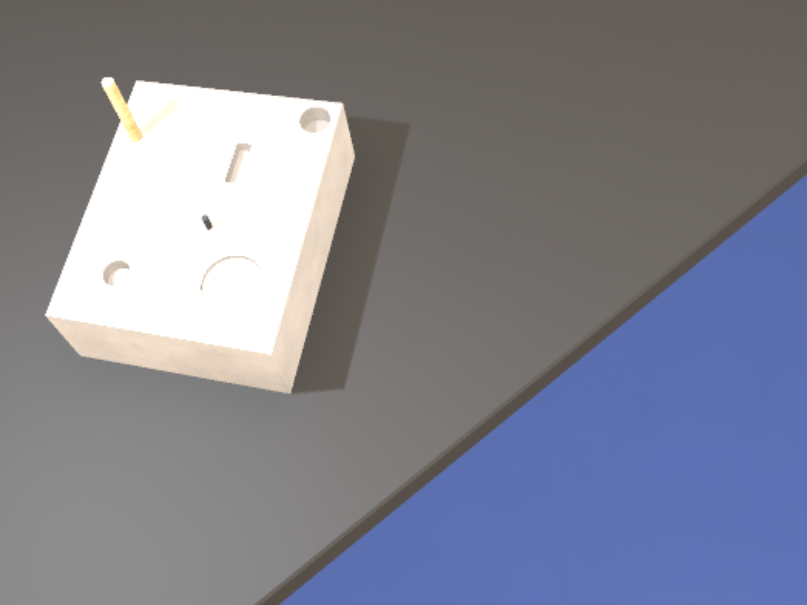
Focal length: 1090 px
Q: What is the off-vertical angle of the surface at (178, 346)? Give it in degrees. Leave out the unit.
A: 0
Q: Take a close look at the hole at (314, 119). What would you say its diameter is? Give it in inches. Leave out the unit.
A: 0.8
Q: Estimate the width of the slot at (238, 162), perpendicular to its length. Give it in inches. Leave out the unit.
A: 0.4
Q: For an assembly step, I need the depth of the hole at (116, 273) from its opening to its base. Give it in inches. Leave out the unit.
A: 0.4
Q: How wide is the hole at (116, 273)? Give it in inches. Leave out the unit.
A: 0.7
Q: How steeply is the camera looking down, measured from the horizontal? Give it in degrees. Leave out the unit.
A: 64
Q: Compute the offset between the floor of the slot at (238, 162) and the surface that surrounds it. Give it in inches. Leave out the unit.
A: 0.4
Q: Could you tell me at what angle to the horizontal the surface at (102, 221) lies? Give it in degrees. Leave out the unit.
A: 0
